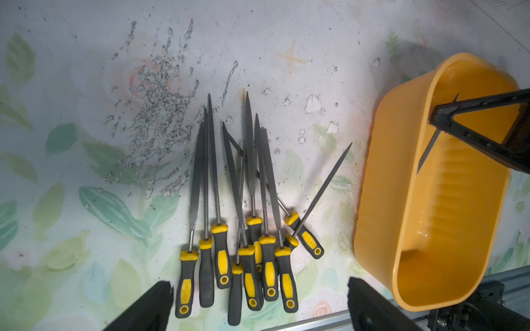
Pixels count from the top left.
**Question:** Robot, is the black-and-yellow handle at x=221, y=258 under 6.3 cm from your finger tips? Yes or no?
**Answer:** No

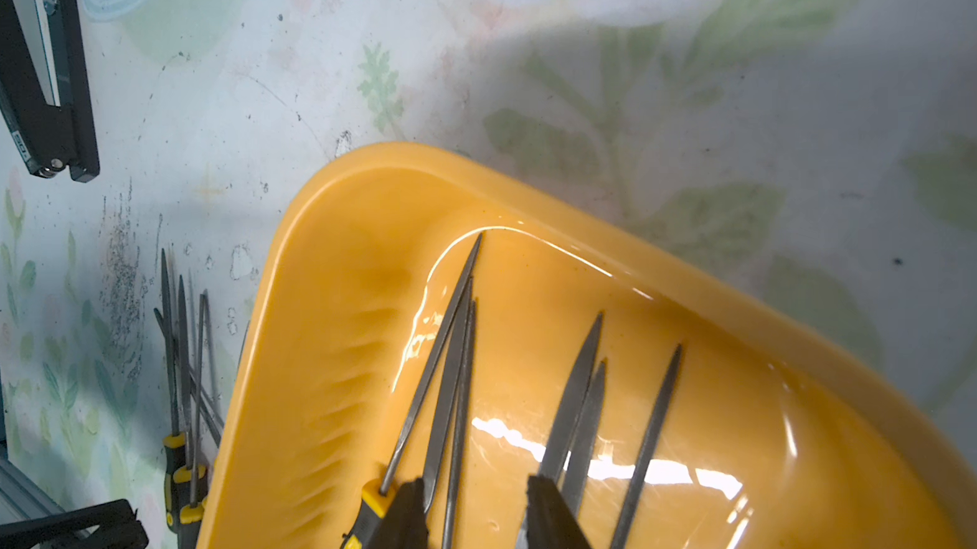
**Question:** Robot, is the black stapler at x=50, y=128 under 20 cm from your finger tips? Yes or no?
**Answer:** No

